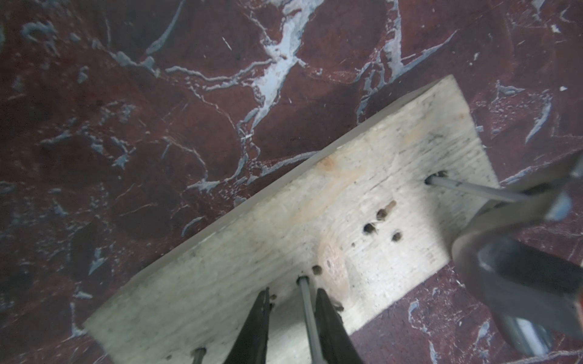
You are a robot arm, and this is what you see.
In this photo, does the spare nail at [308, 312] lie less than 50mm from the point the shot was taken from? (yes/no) No
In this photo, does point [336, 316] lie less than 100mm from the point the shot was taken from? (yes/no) Yes
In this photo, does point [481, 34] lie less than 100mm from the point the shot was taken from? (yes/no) No
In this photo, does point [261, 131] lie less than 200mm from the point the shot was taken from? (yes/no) Yes
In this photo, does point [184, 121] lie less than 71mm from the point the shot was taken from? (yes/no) No
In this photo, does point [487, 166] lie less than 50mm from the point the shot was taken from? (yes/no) No
